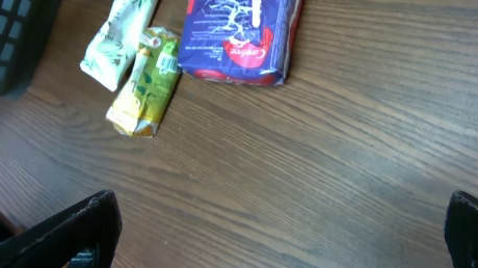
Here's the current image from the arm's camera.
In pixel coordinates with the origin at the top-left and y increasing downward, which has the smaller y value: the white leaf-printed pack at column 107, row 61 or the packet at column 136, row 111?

the white leaf-printed pack

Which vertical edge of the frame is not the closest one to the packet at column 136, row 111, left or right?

right

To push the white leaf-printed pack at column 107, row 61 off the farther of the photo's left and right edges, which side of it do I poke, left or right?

left

